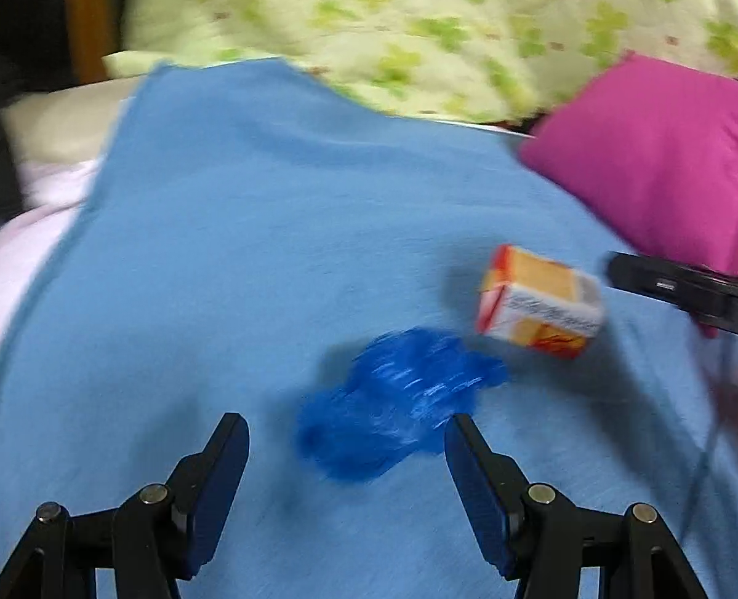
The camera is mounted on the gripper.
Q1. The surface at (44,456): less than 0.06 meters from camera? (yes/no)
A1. no

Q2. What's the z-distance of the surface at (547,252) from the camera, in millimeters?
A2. Maybe 337 millimeters.

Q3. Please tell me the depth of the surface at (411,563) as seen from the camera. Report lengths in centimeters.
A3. It's roughly 14.8 centimeters from the lens.

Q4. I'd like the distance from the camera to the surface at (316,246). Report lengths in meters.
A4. Maybe 0.298 meters.

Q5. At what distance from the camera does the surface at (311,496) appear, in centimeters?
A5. Close to 16.6 centimeters.

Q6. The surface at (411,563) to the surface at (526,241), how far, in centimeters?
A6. 29.9 centimeters or so.

